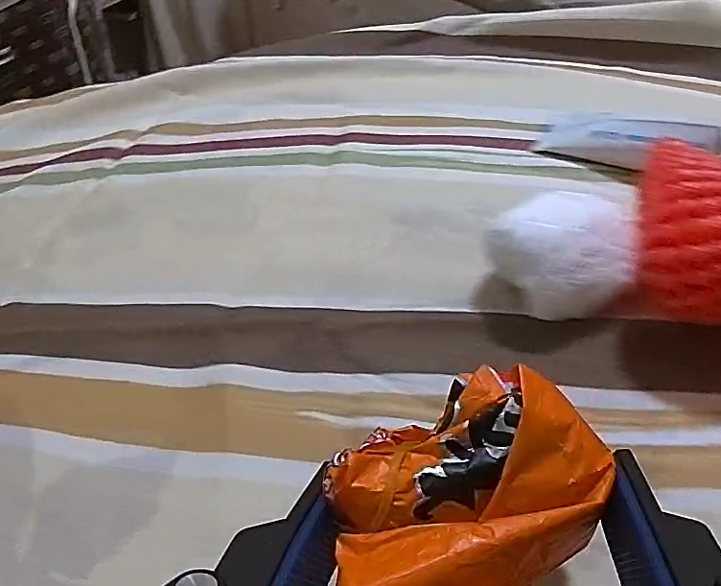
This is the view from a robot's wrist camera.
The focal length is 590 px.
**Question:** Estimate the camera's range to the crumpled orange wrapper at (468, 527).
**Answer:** Close to 0.088 m.

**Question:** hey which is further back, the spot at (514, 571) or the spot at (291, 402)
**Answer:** The spot at (291, 402), by depth.

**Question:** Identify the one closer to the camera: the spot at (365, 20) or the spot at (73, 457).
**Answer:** It's the spot at (73, 457).

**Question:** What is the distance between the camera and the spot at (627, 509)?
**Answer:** 0.086 m or so.

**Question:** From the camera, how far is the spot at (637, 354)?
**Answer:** Close to 0.174 m.

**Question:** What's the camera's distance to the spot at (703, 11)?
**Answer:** Its depth is about 0.330 m.

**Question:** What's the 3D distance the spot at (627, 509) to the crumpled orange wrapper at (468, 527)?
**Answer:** That's roughly 0.027 m.

